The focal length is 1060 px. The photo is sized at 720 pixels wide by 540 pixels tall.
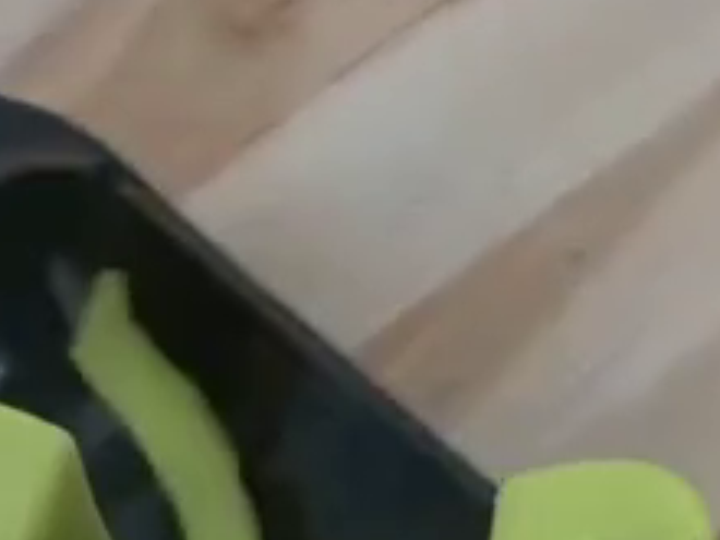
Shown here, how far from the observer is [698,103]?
226 mm

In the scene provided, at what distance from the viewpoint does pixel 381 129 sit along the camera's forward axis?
216mm

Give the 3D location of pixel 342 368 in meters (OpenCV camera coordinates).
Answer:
(-0.003, 0.020, 0.216)

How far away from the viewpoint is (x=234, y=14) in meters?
0.208

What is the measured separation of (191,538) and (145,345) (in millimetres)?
38

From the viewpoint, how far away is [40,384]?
0.199 metres

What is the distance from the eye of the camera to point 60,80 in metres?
0.205

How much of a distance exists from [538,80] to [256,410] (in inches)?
3.46

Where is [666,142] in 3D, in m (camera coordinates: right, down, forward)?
(0.066, -0.027, 0.226)

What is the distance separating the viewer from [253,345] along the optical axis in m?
0.209

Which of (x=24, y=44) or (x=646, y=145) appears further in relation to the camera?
(x=646, y=145)

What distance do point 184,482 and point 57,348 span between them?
0.113ft

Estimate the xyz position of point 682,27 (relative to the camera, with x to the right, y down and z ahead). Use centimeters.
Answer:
(6.8, -5.1, 22.3)

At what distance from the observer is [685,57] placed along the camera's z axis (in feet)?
0.734

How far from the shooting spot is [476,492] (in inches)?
8.61

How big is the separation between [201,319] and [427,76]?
0.065 metres

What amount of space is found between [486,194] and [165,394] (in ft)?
0.250

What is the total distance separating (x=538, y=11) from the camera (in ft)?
0.712

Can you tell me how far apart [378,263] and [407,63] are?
40 mm
